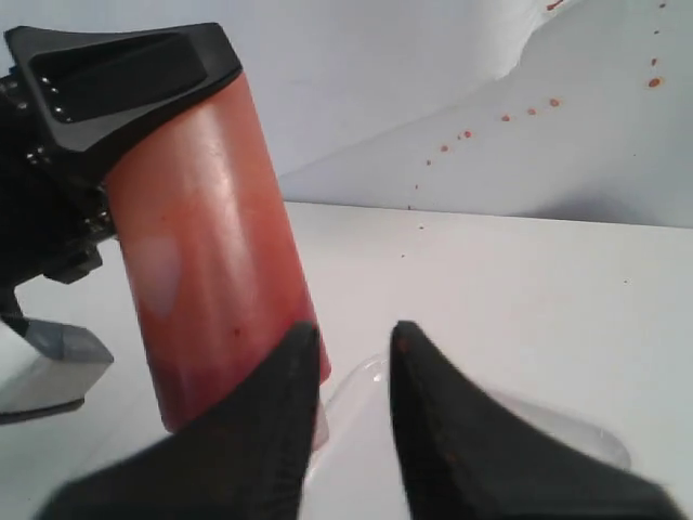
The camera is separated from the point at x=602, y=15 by 44.9 centimeters.
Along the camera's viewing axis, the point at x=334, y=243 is 61.1 centimeters out.
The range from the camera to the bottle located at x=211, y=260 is 17.2 centimeters.
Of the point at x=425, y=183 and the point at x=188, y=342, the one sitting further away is the point at x=425, y=183.
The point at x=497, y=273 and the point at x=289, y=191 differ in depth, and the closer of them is the point at x=497, y=273.
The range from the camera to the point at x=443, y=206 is 62.7 centimeters.
